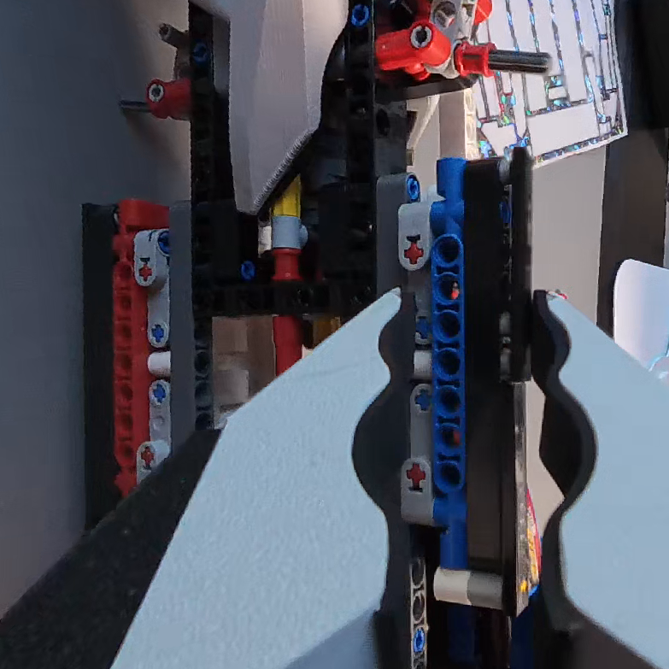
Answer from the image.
**Which is closer to the camera if you compare the spot at pixel [231, 619] and the spot at pixel [280, 40]? Use a full sentence.**
For the spot at pixel [231, 619] versus the spot at pixel [280, 40], closer to the camera is the spot at pixel [231, 619].

**Measure the spot at pixel [666, 296] to the spot at pixel [231, 619], straight line. In centimetres, please. Use a full sentence.**
A string stretched from the spot at pixel [666, 296] to the spot at pixel [231, 619] would measure 52.8 cm.

**How far from the camera would you say the spot at pixel [476, 390] is in centimetres? Use a full sentence.**
Along the camera's viewing axis, the spot at pixel [476, 390] is 14.3 cm out.

**How far would I have to move to get from the spot at pixel [526, 58] to the spot at pixel [280, 40] in a straight line in centimetres? Use a full sentence.**
The spot at pixel [526, 58] and the spot at pixel [280, 40] sit about 5.3 cm from each other.

**Depth ordering question: the spot at pixel [666, 296] in front of the spot at pixel [305, 581] relative to the camera? (Y/N)**
N.

